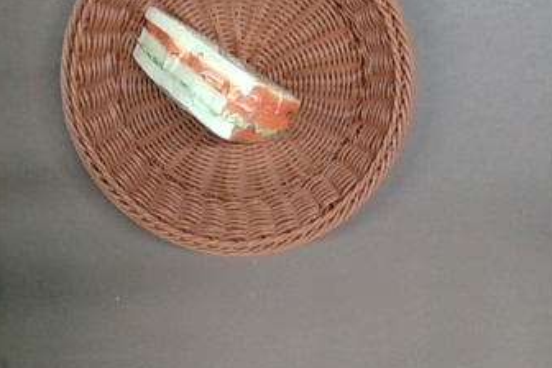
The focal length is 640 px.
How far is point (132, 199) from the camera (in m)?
0.560
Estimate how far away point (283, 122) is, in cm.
56.3
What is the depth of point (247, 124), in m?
0.546
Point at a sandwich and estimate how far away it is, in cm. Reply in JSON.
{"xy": [214, 74], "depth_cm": 53.2}
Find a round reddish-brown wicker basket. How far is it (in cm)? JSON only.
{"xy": [117, 178], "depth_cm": 55.9}
